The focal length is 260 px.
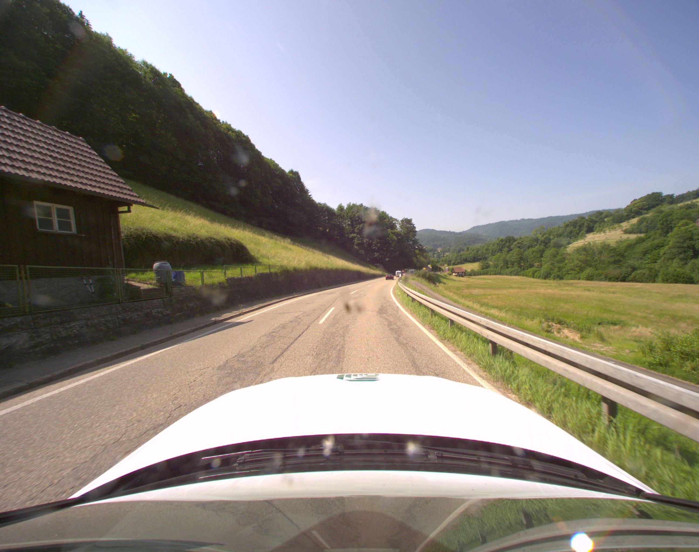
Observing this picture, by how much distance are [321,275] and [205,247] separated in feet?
53.0

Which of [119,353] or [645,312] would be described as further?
[645,312]

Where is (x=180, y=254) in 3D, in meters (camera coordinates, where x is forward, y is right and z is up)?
(15.21, -10.14, 1.12)

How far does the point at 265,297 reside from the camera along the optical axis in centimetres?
1751

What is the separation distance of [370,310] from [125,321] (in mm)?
7747

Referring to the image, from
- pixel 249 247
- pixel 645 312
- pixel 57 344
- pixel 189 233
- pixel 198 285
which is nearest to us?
pixel 57 344

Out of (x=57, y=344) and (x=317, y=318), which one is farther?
(x=317, y=318)

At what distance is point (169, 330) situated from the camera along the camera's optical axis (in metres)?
7.63

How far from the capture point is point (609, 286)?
260ft

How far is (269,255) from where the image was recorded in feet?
84.0

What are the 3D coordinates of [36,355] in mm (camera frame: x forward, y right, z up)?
(4836, -5873, -1486)

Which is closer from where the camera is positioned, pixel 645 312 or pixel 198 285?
pixel 198 285

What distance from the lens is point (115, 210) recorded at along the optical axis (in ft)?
28.6

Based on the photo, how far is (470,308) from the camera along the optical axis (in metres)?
34.6

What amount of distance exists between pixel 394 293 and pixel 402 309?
7.79m

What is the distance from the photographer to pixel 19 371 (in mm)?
4400

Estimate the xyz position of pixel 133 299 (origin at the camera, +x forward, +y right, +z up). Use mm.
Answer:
(7554, -6366, -725)

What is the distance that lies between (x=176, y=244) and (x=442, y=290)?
4085cm

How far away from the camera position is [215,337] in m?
6.80

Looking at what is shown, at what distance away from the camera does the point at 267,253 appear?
25715 mm

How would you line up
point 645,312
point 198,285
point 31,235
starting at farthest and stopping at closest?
point 645,312 > point 198,285 > point 31,235

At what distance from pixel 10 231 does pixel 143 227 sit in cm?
776

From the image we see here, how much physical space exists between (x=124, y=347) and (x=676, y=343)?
29.9 meters
